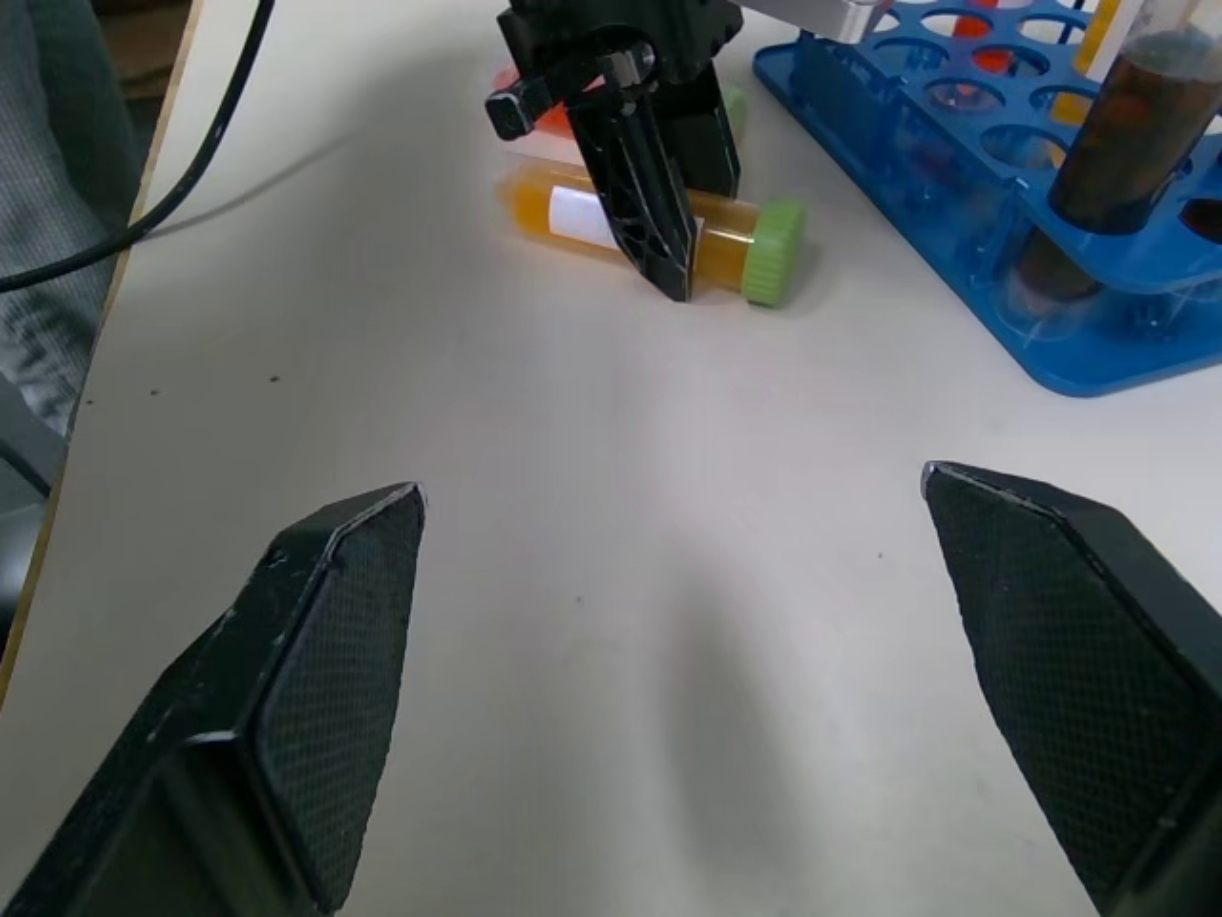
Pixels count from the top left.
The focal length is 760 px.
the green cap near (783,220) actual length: 3.5cm
